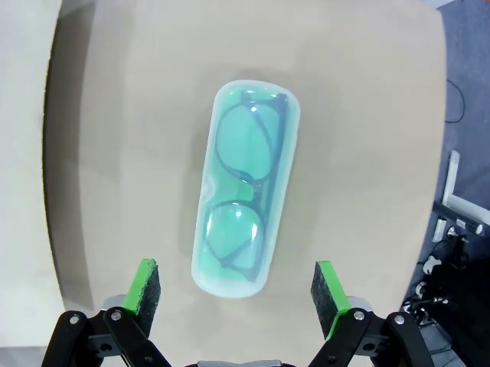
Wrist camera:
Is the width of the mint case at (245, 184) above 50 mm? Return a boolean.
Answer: True
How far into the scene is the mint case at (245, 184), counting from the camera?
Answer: 22.1 cm.
